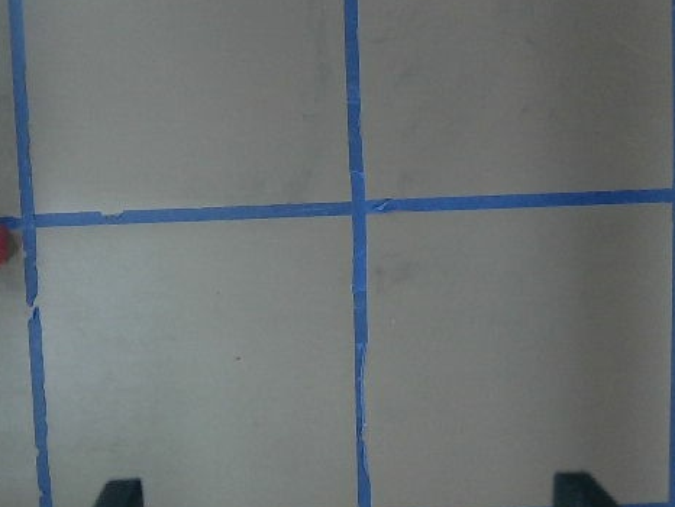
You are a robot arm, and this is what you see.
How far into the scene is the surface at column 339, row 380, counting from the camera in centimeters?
approximately 50.6 centimetres
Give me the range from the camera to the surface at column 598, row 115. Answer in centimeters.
approximately 50.2 centimetres
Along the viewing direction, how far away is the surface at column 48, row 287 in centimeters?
approximately 48.5 centimetres
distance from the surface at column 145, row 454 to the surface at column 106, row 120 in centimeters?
approximately 25.0 centimetres
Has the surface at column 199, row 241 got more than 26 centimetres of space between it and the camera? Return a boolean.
true
